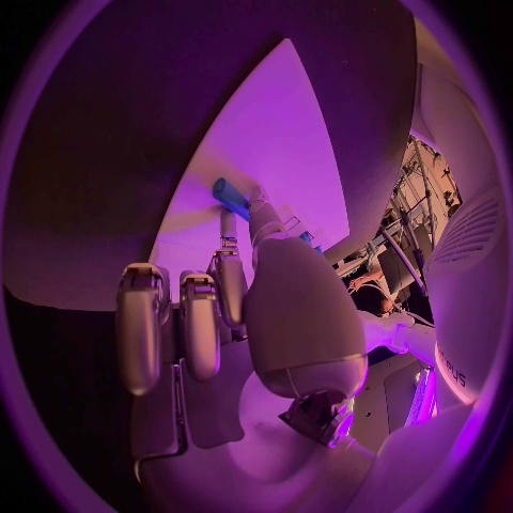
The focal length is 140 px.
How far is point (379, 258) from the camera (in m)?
1.048
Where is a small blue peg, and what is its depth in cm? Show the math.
Pixel: (226, 192)
Edges: (226, 208), (239, 193)
Apparent size = sqrt((239 - 226)^2 + (208 - 193)^2) = 20 px
True size: about 1.5 cm
Depth = focal length * true size / apparent size = 140 * 1.5 / 20 = 10.5 cm
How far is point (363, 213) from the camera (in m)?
0.271
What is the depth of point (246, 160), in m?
0.101
